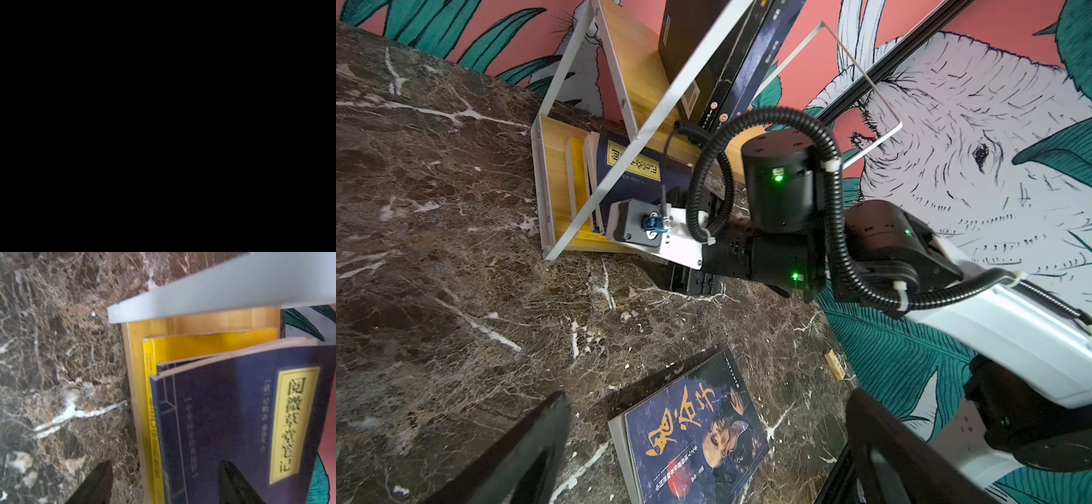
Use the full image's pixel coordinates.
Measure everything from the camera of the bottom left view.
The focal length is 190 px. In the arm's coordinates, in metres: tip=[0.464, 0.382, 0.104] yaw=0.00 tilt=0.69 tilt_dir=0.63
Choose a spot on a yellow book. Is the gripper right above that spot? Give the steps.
Yellow book: pixel (202, 344)
Spot straight below the gripper: (109, 422)
Offset right in the picture ~ 0.053 m
Offset up in the picture ~ 0.062 m
Picture right, in the arm's axes = (cos(yaw), sin(yaw)) = (cos(0.00), sin(0.00)) = (1.000, 0.000)
Picture up, in the arm's axes = (-sin(yaw), cos(yaw)) = (0.000, 1.000)
Move = offset right * picture right + offset up * picture up = 0.053 * (1.000, 0.000) + 0.062 * (0.000, 1.000) = (0.053, 0.062) m
Target = tip + move = (0.464, 0.382) + (0.053, 0.062) = (0.517, 0.444) m
Length of the move = sqrt(0.053**2 + 0.062**2) = 0.082 m
Lined up (within 0.02 m)? 0.082 >= 0.02, so no
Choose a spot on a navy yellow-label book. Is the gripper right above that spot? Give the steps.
Navy yellow-label book: pixel (231, 409)
Spot straight below the gripper: (109, 422)
Offset right in the picture ~ 0.051 m
Offset up in the picture ~ 0.023 m
Picture right, in the arm's axes = (cos(yaw), sin(yaw)) = (cos(0.00), sin(0.00)) = (1.000, 0.000)
Picture up, in the arm's axes = (-sin(yaw), cos(yaw)) = (0.000, 1.000)
Move = offset right * picture right + offset up * picture up = 0.051 * (1.000, 0.000) + 0.023 * (0.000, 1.000) = (0.051, 0.023) m
Target = tip + move = (0.464, 0.382) + (0.051, 0.023) = (0.515, 0.405) m
Length of the move = sqrt(0.051**2 + 0.023**2) = 0.056 m
Lined up (within 0.02 m)? 0.056 >= 0.02, so no
